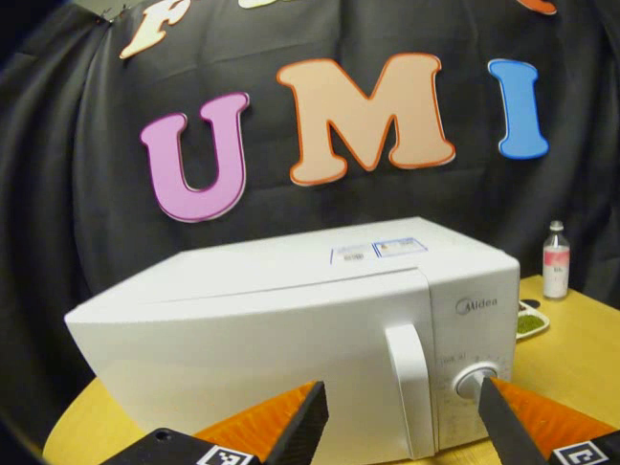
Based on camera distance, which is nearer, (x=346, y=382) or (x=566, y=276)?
(x=346, y=382)

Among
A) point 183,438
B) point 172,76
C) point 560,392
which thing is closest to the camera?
point 183,438

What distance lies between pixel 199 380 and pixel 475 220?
2.038 feet

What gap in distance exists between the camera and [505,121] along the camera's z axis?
554 mm

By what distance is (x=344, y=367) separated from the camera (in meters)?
0.196

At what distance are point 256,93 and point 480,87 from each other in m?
0.499

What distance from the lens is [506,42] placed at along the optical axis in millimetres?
519

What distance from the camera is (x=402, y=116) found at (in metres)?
0.571

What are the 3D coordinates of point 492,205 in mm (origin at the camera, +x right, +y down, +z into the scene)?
(401, -76, 592)

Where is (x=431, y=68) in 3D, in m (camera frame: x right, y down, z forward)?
(0.235, -0.421, 0.549)

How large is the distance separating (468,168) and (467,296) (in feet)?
1.676

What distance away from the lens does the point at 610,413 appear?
0.505ft

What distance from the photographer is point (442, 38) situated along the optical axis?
0.540 m

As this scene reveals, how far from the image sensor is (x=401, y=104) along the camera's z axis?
0.567 m

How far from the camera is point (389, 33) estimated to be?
1.817 feet

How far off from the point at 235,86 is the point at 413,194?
48.2 cm

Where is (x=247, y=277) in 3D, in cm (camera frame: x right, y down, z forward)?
(-5.4, 4.2, 25.3)

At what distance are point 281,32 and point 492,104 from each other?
53.6 cm

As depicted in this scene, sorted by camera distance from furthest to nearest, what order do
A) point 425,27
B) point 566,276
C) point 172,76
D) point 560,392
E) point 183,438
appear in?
point 172,76
point 425,27
point 566,276
point 560,392
point 183,438

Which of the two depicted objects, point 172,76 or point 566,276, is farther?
point 172,76

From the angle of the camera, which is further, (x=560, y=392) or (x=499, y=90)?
(x=499, y=90)

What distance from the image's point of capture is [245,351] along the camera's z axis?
0.658ft

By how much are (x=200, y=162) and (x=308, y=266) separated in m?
0.496
